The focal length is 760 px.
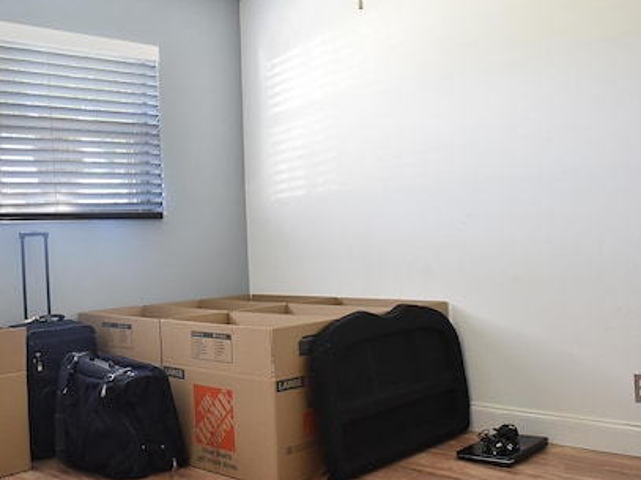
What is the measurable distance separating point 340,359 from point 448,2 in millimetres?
1744

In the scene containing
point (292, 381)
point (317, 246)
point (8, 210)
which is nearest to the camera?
point (292, 381)

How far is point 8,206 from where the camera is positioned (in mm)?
3537

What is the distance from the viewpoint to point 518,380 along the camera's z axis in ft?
11.2

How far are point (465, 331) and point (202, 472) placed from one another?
136 centimetres

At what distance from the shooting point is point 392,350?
3.27 metres

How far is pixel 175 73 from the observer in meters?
4.24

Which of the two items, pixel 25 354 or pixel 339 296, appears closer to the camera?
pixel 25 354

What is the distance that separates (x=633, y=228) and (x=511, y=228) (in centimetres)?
52

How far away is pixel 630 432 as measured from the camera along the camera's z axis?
3080 millimetres

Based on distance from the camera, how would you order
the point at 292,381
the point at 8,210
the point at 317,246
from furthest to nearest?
the point at 317,246 → the point at 8,210 → the point at 292,381

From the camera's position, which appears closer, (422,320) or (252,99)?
(422,320)

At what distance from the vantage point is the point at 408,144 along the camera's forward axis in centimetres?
374

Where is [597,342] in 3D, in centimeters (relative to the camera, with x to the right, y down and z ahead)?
(113, 42, 316)

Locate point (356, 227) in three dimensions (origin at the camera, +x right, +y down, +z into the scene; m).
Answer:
(0.19, -0.07, 3.98)

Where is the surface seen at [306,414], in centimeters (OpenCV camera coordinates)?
(-6, 69, 302)

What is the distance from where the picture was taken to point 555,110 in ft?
10.7

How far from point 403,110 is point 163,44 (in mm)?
1423

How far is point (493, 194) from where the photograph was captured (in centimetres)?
345

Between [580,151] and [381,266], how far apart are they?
114 centimetres

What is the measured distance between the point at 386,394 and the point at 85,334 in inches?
57.2

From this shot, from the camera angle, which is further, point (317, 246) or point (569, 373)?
point (317, 246)

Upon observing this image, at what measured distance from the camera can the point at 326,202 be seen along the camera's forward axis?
411cm
